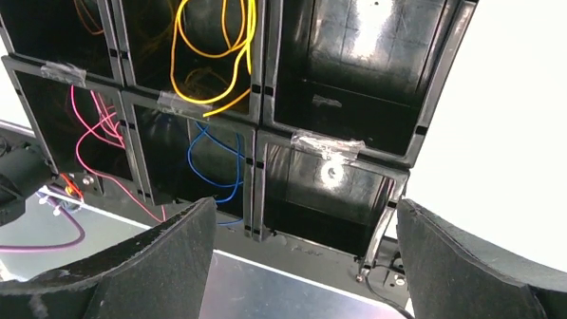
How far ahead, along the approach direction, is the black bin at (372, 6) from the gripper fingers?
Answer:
194 millimetres
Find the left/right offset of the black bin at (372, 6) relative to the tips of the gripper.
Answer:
52 millimetres right
